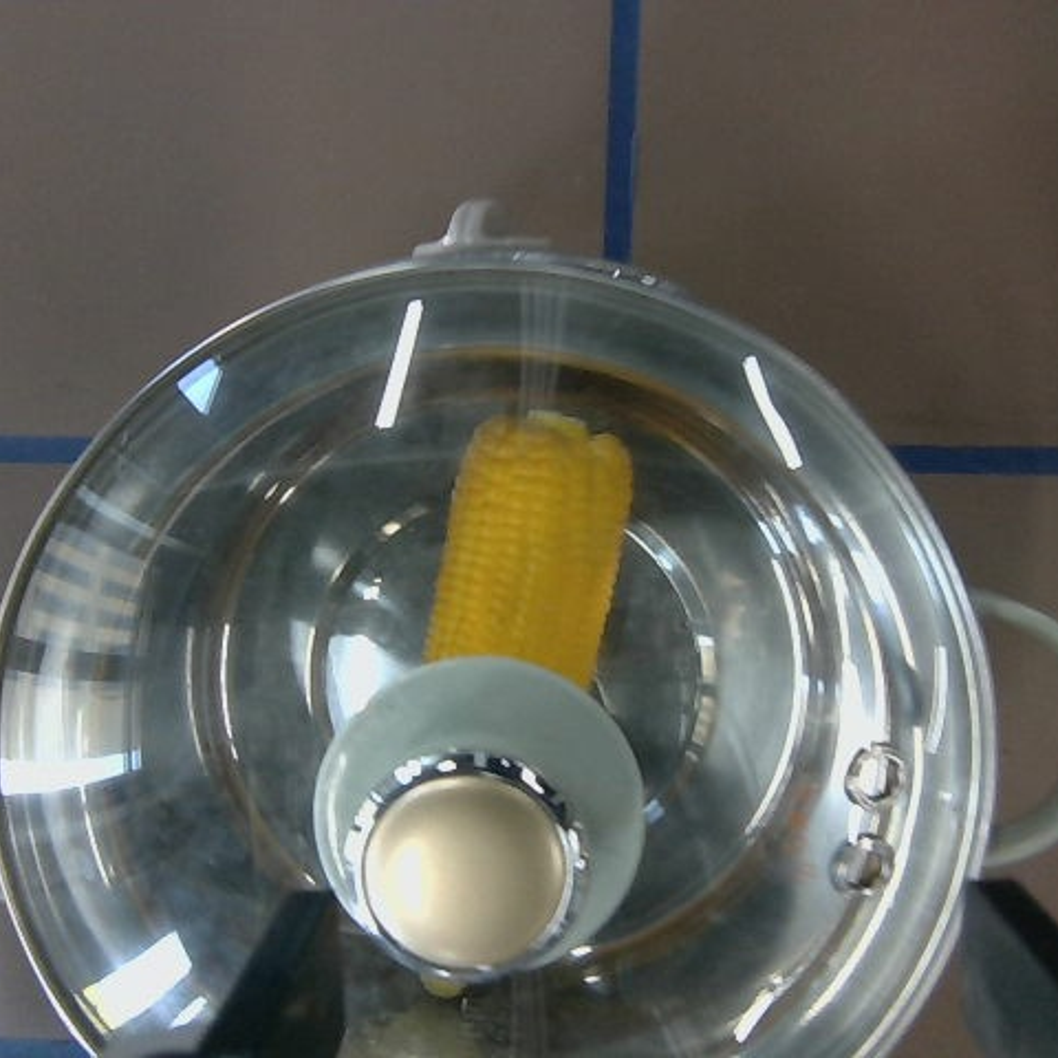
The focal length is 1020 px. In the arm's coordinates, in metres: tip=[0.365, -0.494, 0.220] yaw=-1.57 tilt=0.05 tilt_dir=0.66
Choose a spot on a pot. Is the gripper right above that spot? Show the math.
Pot: at (697, 838)
Going straight down, the gripper lands at: (634, 802)
Gap right in the image ≈ 0.023 m
Gap up in the image ≈ -0.050 m
Image right, in the arm's axes = (cos(yaw), sin(yaw)) = (cos(-1.57), sin(-1.57)) = (0.001, -1.000)
Image up, in the arm's axes = (-sin(yaw), cos(yaw)) = (1.000, 0.001)
Move = gap right × image right + gap up × image up = 0.023 × (0.001, -1.000) + (-0.050) × (1.000, 0.001) = (-0.050, -0.023) m
New position = tip + move = (0.365, -0.494) + (-0.050, -0.023) = (0.315, -0.517) m
Length of the move = √((-0.050)² + (-0.023)²) = 0.055 m
Lined up (within 0.02 m)? 0.055 ≥ 0.02, so no
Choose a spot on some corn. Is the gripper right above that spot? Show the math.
Corn: at (541, 508)
Going straight down, the gripper lands at: (634, 802)
Gap right in the image ≈ -0.022 m
Gap up in the image ≈ 0.059 m
Image right, in the arm's axes = (cos(yaw), sin(yaw)) = (cos(-1.57), sin(-1.57)) = (0.001, -1.000)
Image up, in the arm's axes = (-sin(yaw), cos(yaw)) = (1.000, 0.001)
Move = gap right × image right + gap up × image up = -0.022 × (0.001, -1.000) + 0.059 × (1.000, 0.001) = (0.059, 0.022) m
New position = tip + move = (0.365, -0.494) + (0.059, 0.022) = (0.424, -0.472) m
Length of the move = √(0.059² + 0.022²) = 0.063 m
Lined up (within 0.02 m)? 0.063 ≥ 0.02, so no
